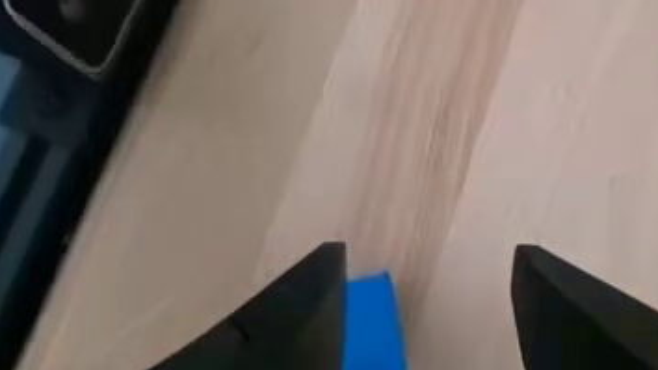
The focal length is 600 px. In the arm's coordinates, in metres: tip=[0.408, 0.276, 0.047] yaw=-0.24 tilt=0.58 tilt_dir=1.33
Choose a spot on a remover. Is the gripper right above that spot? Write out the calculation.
Remover: at (368, 357)
Spot straight below the gripper: (418, 283)
Gap right in the picture ≈ -0.013 m
Gap up in the picture ≈ -0.018 m
Picture right, in the arm's axes = (cos(yaw), sin(yaw)) = (cos(-0.24), sin(-0.24)) = (0.971, -0.238)
Picture up, in the arm's axes = (-sin(yaw), cos(yaw)) = (0.238, 0.971)
Move = gap right × picture right + gap up × picture up = -0.013 × (0.971, -0.238) + (-0.018) × (0.238, 0.971) = (-0.017, -0.014) m
Goal = tip + move = (0.408, 0.276) + (-0.017, -0.014) = (0.391, 0.262) m
Distance to move = √((-0.017)² + (-0.014)²) = 0.022 m
Lined up (within 0.02 m)? 0.022 ≥ 0.02, so no
